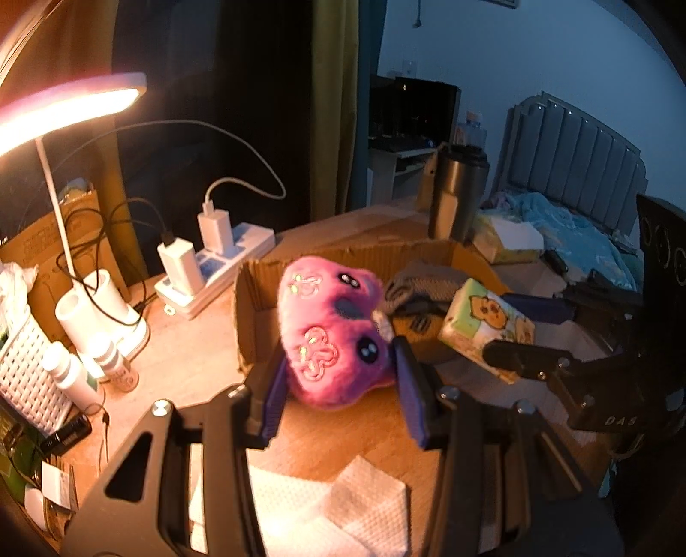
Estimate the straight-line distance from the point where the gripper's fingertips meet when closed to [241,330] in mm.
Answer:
109

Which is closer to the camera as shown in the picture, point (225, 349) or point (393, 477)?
point (393, 477)

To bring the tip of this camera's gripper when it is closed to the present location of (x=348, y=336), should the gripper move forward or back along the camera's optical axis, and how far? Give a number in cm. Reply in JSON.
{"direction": "back", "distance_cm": 3.1}

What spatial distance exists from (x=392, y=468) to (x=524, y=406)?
15.4 cm

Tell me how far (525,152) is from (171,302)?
2.21 metres

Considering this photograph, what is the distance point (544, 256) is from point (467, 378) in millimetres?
367

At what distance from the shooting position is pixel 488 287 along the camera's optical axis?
26.2cm

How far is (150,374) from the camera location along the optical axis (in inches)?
8.22

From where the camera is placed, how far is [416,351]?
0.20 meters

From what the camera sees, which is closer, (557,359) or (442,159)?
(557,359)

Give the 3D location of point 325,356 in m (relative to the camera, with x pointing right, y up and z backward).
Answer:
(-0.006, -0.030, -0.095)

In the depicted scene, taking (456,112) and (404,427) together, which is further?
(456,112)

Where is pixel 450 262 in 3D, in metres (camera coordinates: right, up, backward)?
(0.143, 0.020, -0.323)

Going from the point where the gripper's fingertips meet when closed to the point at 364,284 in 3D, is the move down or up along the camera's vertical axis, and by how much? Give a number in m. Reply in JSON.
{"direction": "up", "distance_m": 0.031}

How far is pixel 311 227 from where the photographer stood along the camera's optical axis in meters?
0.46

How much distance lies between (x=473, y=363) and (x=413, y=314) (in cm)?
9.1

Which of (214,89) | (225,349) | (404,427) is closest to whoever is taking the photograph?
(404,427)

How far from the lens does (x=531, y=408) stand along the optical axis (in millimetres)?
61

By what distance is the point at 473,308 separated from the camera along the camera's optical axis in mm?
145

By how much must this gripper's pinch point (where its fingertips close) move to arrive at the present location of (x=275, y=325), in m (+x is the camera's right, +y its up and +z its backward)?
(-0.069, -0.017, -0.141)

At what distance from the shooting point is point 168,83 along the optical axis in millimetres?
398

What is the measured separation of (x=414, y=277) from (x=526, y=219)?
135.7 cm

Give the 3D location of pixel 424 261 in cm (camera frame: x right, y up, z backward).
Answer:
(10.0, 1.9, -30.5)

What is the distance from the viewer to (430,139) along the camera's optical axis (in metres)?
1.50

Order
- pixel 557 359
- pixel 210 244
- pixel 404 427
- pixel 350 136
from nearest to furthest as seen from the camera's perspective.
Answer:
pixel 557 359 → pixel 404 427 → pixel 210 244 → pixel 350 136

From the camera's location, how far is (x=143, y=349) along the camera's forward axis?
0.23 meters

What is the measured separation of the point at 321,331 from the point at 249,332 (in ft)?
0.52
